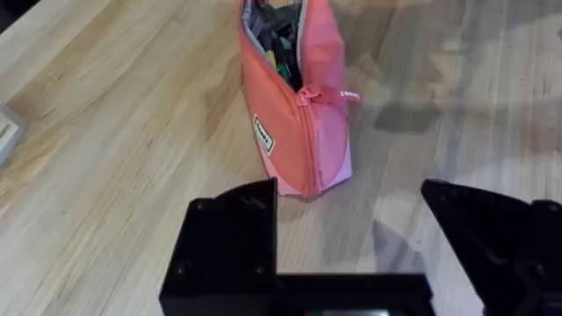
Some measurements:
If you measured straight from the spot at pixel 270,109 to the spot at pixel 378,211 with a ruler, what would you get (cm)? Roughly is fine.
14 cm
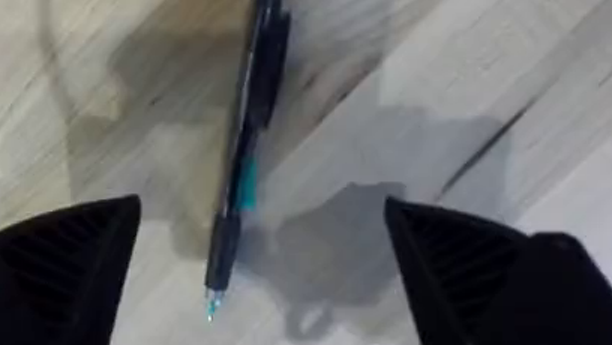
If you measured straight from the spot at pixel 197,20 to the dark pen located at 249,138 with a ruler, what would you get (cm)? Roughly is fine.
5 cm
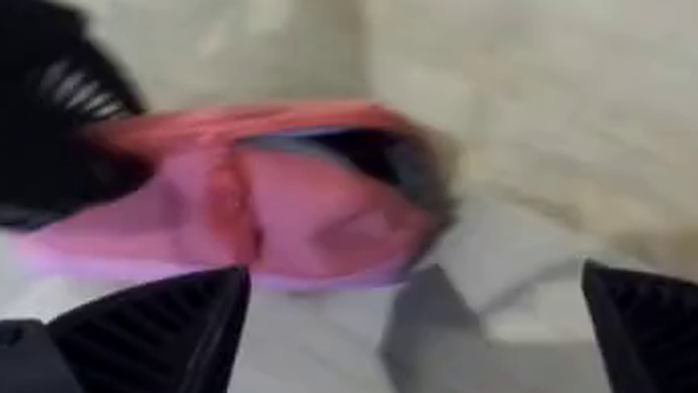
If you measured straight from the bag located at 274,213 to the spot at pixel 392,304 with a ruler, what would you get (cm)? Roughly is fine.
9 cm
